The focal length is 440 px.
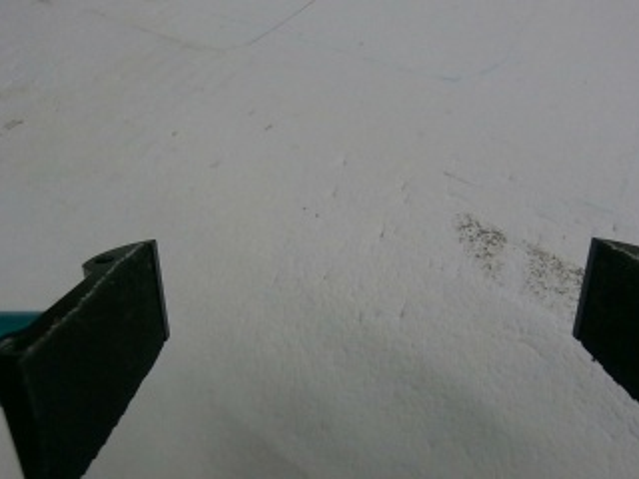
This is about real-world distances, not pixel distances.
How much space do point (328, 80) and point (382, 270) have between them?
121 mm

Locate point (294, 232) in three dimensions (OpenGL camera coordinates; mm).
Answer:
(-9, 3, -166)

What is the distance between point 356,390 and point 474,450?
0.04 meters

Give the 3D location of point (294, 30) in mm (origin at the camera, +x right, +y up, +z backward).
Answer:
(-15, 126, -261)

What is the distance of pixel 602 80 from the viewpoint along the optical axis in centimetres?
21.9

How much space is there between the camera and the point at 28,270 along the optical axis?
15.9 cm

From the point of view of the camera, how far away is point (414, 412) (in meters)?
0.12

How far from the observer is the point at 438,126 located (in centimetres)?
20.1

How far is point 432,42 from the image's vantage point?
9.72 inches

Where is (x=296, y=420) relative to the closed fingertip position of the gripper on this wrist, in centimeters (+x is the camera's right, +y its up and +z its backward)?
(-1.6, -4.5, -1.2)

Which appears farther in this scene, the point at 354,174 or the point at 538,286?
the point at 354,174

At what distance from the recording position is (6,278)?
0.16 metres

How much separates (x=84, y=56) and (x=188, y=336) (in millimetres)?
199

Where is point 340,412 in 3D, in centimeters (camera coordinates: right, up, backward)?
(0.6, -5.0, -12.5)

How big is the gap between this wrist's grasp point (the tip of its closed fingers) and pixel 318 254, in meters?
0.05

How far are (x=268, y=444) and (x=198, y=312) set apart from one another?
4.9 centimetres

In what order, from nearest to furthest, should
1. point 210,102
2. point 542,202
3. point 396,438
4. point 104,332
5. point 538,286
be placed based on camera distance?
point 104,332, point 396,438, point 538,286, point 542,202, point 210,102

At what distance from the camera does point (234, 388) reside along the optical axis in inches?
5.13

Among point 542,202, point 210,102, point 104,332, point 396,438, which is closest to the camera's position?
point 104,332

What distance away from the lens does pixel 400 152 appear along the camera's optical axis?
0.627ft

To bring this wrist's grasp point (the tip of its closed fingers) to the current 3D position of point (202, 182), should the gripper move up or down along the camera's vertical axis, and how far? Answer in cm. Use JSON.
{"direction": "up", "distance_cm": 3.0}

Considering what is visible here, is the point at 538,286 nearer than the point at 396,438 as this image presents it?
No

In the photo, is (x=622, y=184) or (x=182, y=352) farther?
(x=622, y=184)

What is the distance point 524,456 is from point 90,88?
253 mm

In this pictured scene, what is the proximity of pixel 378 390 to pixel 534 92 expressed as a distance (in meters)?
0.17

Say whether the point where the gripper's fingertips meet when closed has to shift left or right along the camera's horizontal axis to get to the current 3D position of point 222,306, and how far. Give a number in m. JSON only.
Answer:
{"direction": "left", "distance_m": 0.043}

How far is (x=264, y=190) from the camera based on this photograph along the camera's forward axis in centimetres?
18.0
